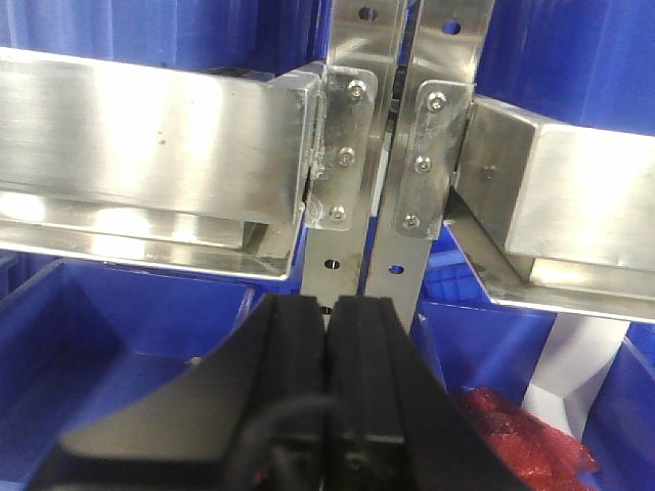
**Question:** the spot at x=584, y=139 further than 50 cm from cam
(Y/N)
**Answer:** N.

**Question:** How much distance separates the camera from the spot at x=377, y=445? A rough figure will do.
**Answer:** Around 7 cm.

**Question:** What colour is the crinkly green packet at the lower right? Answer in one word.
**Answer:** Red

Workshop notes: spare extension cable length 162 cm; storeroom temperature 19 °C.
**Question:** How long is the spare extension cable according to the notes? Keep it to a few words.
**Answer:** 162 cm

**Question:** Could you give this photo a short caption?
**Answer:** Gripper facing metal shelving and blue bins

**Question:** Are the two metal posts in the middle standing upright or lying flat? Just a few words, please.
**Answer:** Standing upright

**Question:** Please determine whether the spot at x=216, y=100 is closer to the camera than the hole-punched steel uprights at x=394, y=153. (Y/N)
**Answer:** Y.

